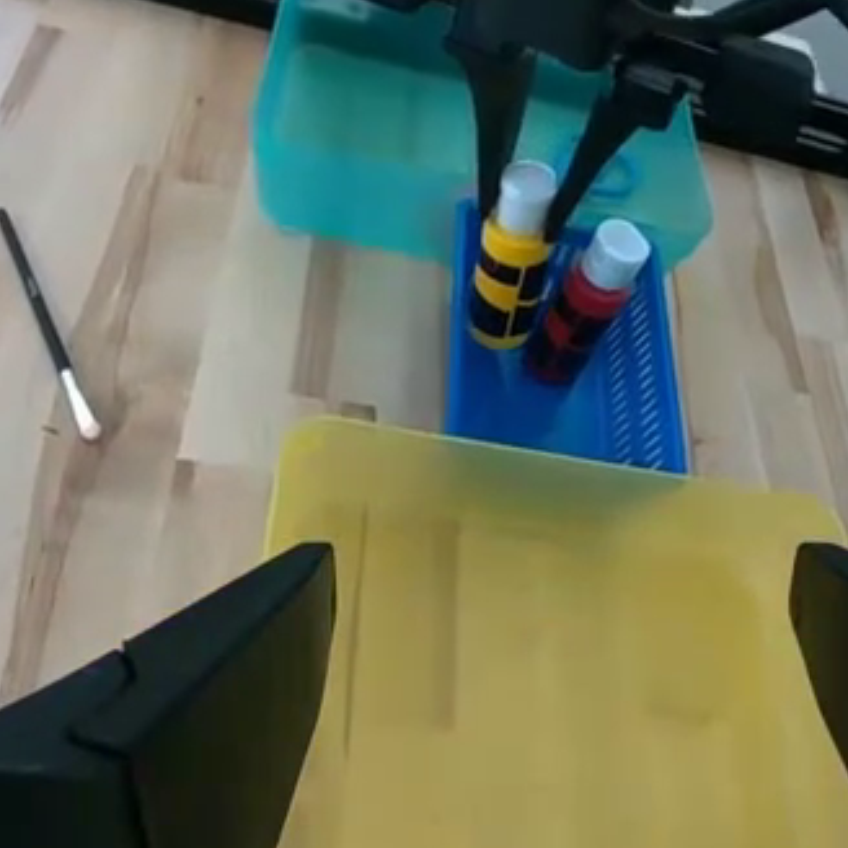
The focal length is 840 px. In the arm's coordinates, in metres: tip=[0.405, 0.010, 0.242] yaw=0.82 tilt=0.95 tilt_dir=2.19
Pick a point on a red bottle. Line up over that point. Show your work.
Red bottle: pixel (583, 311)
Going straight down, the gripper lands at: (334, 833)
Offset right in the image ≈ 0.088 m
Offset up in the image ≈ 0.225 m
Image right, in the arm's axes = (cos(yaw), sin(yaw)) = (cos(0.82), sin(0.82)) = (0.682, 0.731)
Image up, in the arm's axes = (-sin(yaw), cos(yaw)) = (-0.731, 0.682)
Move = offset right × image right + offset up × image up = 0.088 × (0.682, 0.731) + 0.225 × (-0.731, 0.682) = (-0.104, 0.218) m
New position = tip + move = (0.405, 0.010) + (-0.104, 0.218) = (0.301, 0.228) m
Length of the move = √((-0.104)² + 0.218²) = 0.242 m
Already lined up (within 0.02 m)? 0.242 ≥ 0.02, so no
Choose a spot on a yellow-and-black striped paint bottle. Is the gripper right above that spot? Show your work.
Yellow-and-black striped paint bottle: pixel (505, 257)
Going straight down, the gripper lands at: (334, 833)
Offset right in the image ≈ 0.043 m
Offset up in the image ≈ 0.232 m
Image right, in the arm's axes = (cos(yaw), sin(yaw)) = (cos(0.82), sin(0.82)) = (0.682, 0.731)
Image up, in the arm's axes = (-sin(yaw), cos(yaw)) = (-0.731, 0.682)
Move = offset right × image right + offset up × image up = 0.043 × (0.682, 0.731) + 0.232 × (-0.731, 0.682) = (-0.140, 0.190) m
New position = tip + move = (0.405, 0.010) + (-0.140, 0.190) = (0.265, 0.200) m
Length of the move = √((-0.140)² + 0.190²) = 0.236 m
Lined up (within 0.02 m)? 0.236 ≥ 0.02, so no
